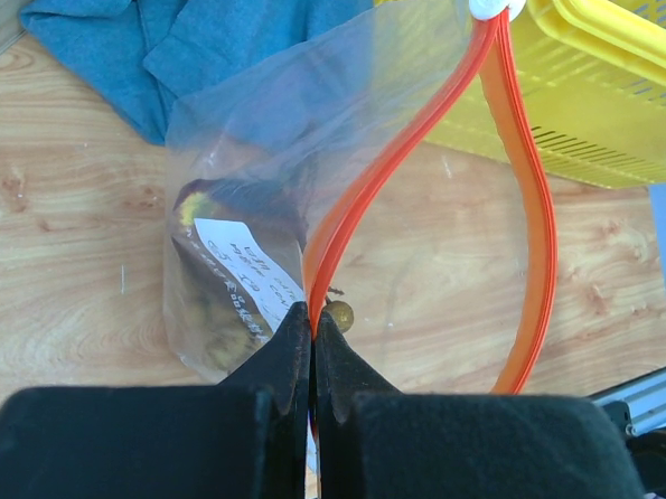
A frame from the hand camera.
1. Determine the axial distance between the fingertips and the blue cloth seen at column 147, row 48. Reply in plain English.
Around 24.9 centimeters forward.
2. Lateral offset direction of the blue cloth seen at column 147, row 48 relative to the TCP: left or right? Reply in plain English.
That's left.
